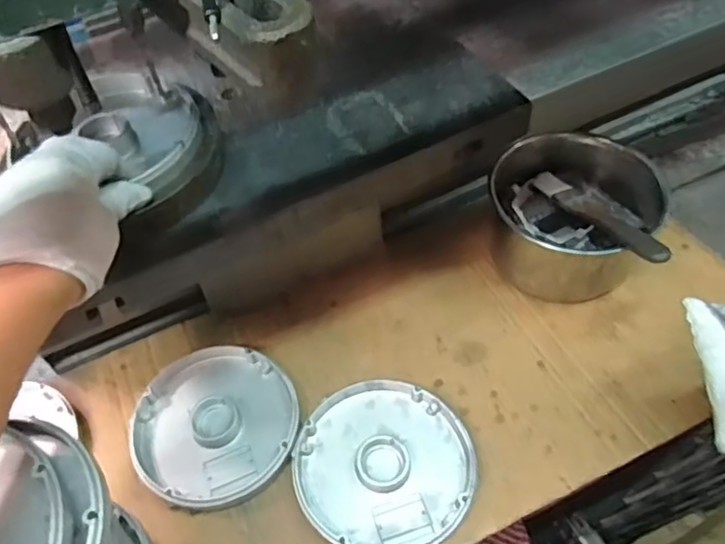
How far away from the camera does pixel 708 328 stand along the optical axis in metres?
0.443

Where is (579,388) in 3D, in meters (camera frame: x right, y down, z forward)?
(0.186, 0.101, 0.536)

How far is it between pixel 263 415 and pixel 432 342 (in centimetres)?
16.6

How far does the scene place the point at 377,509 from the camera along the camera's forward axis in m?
0.474

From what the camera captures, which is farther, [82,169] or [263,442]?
[263,442]

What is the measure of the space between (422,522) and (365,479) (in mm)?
54

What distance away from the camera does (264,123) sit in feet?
1.643

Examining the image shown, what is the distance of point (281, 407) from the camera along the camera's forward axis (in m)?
0.523

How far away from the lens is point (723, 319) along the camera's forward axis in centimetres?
44.3

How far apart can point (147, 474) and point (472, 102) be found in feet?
1.310

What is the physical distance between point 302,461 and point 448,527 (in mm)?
125

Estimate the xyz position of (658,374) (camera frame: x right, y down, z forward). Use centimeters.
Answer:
(25.1, 8.8, 53.2)

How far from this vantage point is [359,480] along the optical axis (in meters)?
0.487

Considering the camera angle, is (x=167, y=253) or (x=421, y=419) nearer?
(x=167, y=253)

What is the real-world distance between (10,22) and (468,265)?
47.9 cm

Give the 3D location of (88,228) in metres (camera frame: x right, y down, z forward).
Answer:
(-0.159, -0.025, 0.349)

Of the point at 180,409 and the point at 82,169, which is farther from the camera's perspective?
the point at 180,409

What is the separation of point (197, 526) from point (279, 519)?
0.215ft

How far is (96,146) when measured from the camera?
376 millimetres

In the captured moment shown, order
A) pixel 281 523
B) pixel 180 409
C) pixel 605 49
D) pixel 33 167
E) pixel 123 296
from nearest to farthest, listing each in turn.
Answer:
pixel 33 167, pixel 123 296, pixel 281 523, pixel 180 409, pixel 605 49

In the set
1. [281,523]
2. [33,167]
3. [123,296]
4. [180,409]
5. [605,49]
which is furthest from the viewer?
[605,49]

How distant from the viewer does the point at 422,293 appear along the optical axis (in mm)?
596

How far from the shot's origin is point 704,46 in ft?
2.518
